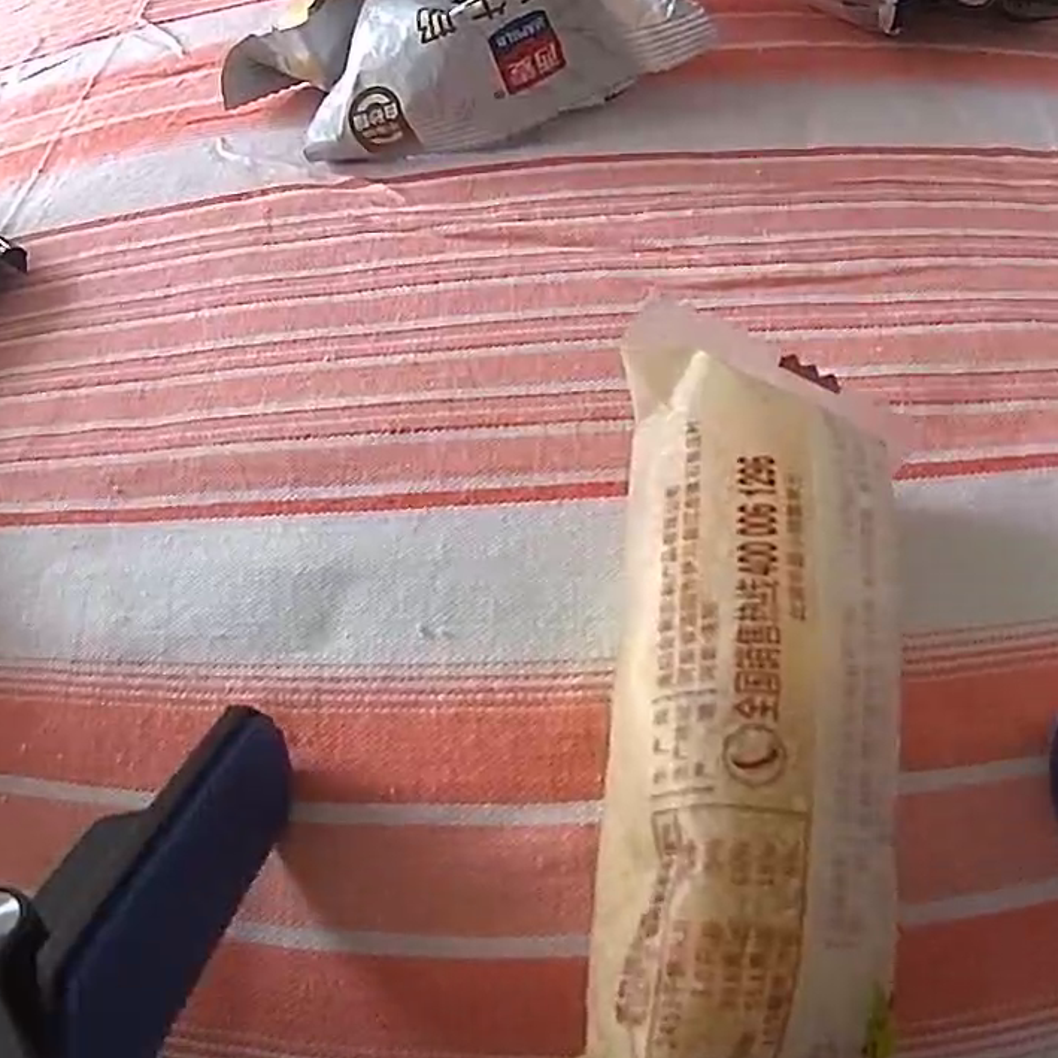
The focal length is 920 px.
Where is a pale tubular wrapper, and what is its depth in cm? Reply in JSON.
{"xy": [745, 881], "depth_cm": 7.8}
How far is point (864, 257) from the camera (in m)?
0.16
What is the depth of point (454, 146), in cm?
18.2
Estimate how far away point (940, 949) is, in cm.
9.6
